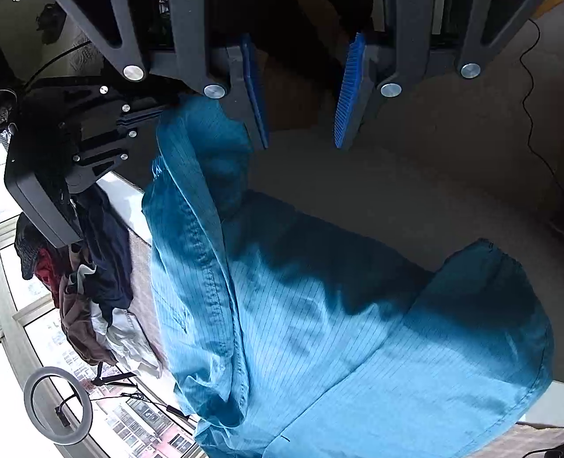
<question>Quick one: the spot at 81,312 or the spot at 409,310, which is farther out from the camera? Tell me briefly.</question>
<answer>The spot at 81,312, I'd say.</answer>
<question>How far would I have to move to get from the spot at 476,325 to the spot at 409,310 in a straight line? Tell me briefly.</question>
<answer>About 57 mm, straight-line.</answer>
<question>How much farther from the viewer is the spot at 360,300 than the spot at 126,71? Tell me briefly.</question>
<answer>The spot at 360,300 sits 131 mm further back.</answer>
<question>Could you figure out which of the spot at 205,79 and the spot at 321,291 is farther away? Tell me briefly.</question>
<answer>It's the spot at 321,291.</answer>
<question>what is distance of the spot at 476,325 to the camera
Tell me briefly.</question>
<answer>Maybe 153 mm.</answer>
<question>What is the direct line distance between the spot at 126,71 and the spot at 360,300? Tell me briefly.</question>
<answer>Best guess: 189 mm.</answer>
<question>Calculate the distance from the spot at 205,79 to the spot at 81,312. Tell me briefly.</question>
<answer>~525 mm</answer>
